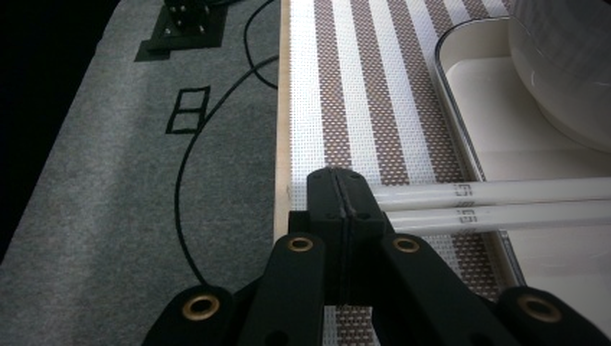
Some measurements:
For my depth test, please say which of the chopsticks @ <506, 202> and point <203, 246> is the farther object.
point <203, 246>

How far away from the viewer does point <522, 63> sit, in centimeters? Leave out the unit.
11.4

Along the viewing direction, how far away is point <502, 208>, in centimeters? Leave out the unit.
9.6

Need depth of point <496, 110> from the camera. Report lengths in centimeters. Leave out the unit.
14.3

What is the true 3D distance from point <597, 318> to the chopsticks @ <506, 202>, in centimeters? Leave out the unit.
4.8

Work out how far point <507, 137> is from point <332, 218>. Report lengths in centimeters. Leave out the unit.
10.5

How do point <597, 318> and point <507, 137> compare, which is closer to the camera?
point <597, 318>

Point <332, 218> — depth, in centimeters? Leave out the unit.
7.5

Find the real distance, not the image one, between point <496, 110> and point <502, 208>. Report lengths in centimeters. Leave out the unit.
6.7

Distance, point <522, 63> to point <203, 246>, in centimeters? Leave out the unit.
82.1

